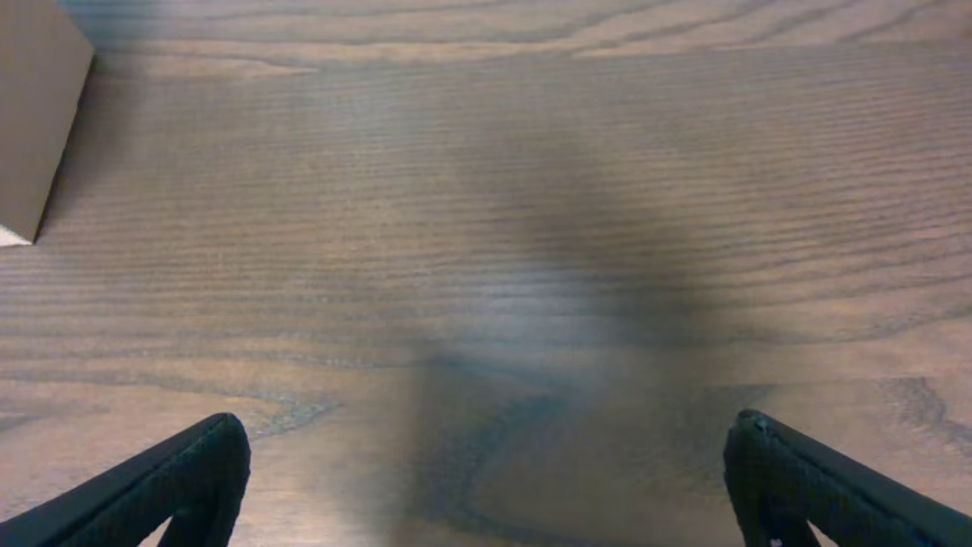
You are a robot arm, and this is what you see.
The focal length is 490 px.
**Is it a move to the right to line the TCP up with the container seen at <37, 113>? Return a boolean.**
False

**how much further forward from the jaw tips to the container seen at <37, 113>
Answer in metres.**
0.166 m.

